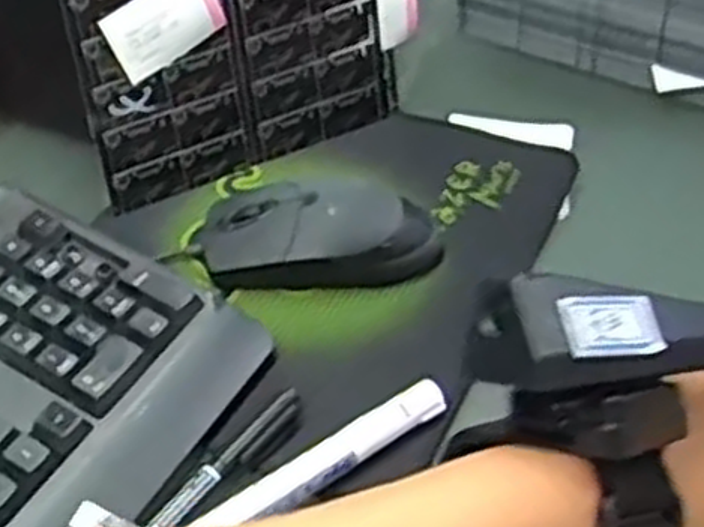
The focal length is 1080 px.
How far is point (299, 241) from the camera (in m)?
0.506
